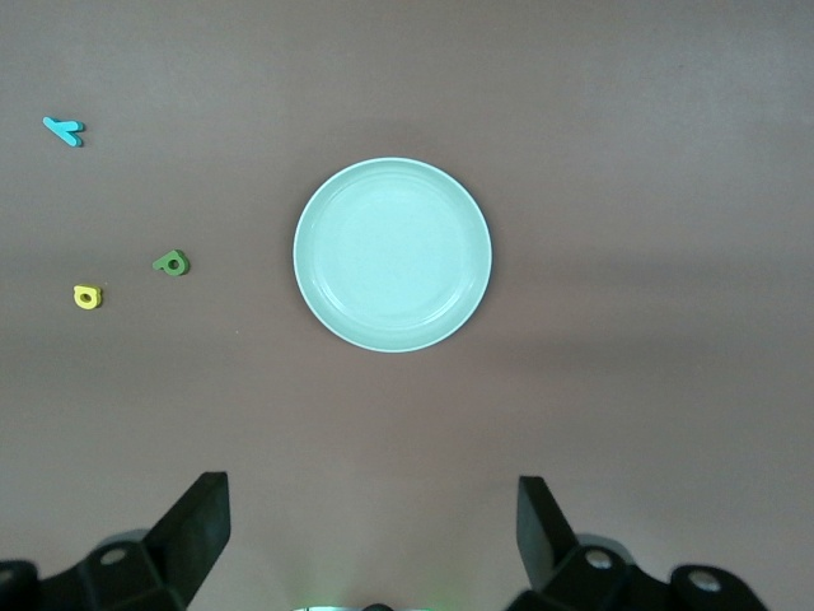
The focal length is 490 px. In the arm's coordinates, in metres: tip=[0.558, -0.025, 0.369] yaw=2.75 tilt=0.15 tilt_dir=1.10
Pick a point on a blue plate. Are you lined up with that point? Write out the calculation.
Blue plate: at (394, 247)
Going straight down, the gripper lands at: (400, 271)
Offset right in the picture ≈ -0.005 m
Offset up in the picture ≈ 0.025 m
Picture right, in the arm's axes = (cos(yaw), sin(yaw)) = (cos(2.75), sin(2.75)) = (-0.924, 0.382)
Picture up, in the arm's axes = (-sin(yaw), cos(yaw)) = (-0.382, -0.924)
Move = offset right × picture right + offset up × picture up = -0.005 × (-0.924, 0.382) + 0.025 × (-0.382, -0.924) = (-0.005, -0.025) m
Goal = tip + move = (0.558, -0.025) + (-0.005, -0.025) = (0.553, -0.050) m
Length of the move = √((-0.005)² + (-0.025)²) = 0.025 m
Lined up (within 0.02 m)? 0.025 ≥ 0.02, so no
